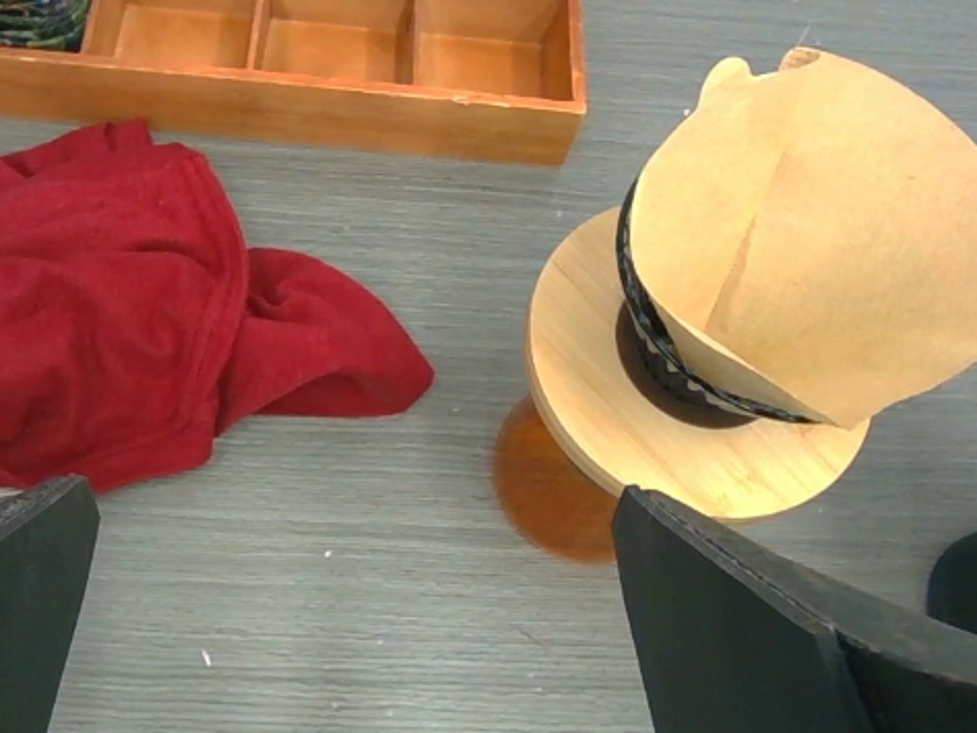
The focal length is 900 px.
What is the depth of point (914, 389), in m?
0.219
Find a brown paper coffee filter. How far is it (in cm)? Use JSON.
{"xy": [829, 232], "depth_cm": 27.2}
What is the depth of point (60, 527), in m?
0.134
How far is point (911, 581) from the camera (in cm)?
42.1
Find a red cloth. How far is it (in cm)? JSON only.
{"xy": [32, 331], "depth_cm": 38.4}
